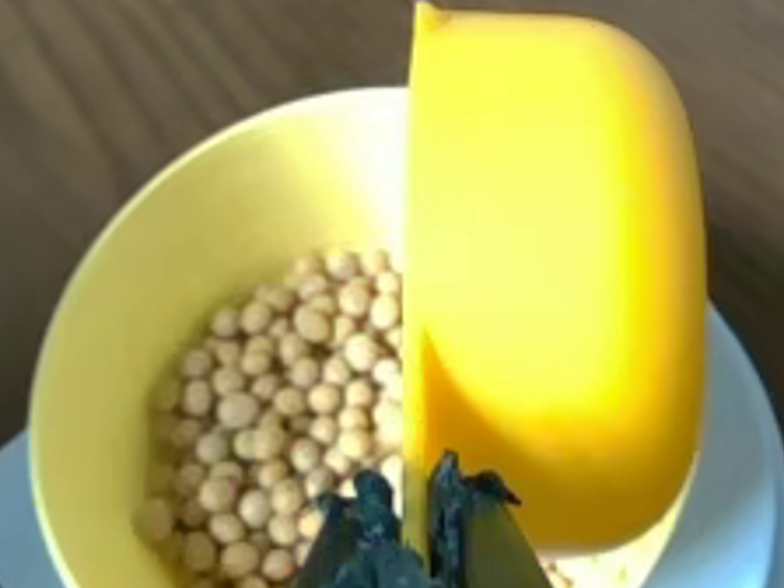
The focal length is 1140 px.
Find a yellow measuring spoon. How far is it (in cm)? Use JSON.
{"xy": [554, 271], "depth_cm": 11.0}
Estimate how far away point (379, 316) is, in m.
0.241
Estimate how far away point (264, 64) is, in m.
0.347
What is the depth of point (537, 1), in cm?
34.3
